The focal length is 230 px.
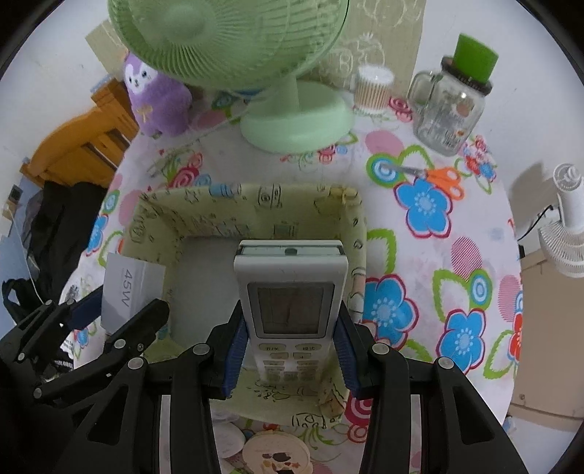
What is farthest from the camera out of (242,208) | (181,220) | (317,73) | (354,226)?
(317,73)

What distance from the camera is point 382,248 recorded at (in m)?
0.230

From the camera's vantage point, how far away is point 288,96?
0.842 feet

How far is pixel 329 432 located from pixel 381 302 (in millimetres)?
153

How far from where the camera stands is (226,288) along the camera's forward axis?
231mm

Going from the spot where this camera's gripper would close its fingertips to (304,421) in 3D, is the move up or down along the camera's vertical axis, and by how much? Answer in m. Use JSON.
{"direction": "down", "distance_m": 0.065}

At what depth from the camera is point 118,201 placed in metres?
0.309

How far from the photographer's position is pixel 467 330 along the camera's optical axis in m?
0.187

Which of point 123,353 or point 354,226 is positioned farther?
point 354,226

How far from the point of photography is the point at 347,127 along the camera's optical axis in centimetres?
28.3

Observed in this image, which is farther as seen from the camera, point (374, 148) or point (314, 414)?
point (374, 148)

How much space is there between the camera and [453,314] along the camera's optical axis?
0.196 m

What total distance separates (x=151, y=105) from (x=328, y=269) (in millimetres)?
396

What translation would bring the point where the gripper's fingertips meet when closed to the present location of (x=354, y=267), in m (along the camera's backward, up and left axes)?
(-0.004, 0.026, -0.038)

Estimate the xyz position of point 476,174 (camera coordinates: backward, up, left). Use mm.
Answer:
(-244, 117, -288)

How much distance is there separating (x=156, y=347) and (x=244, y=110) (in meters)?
0.376

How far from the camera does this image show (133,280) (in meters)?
0.114

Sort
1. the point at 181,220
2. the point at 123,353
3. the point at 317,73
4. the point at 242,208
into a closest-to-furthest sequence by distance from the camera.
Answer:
the point at 123,353 < the point at 242,208 < the point at 181,220 < the point at 317,73

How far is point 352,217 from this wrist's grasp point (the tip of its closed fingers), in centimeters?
7.2

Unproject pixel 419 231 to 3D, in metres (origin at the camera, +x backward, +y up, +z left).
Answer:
(-0.230, 0.021, -0.151)

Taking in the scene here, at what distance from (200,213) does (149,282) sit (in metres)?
0.081

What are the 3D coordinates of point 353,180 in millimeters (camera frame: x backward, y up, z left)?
(-260, 86, -78)

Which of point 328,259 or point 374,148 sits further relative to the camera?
point 374,148

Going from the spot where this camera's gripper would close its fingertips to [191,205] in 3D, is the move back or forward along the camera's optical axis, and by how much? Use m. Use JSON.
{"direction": "forward", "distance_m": 0.044}

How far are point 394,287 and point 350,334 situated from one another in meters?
0.153

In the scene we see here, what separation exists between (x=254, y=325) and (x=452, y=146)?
0.331 metres

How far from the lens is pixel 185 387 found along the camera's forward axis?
56 mm
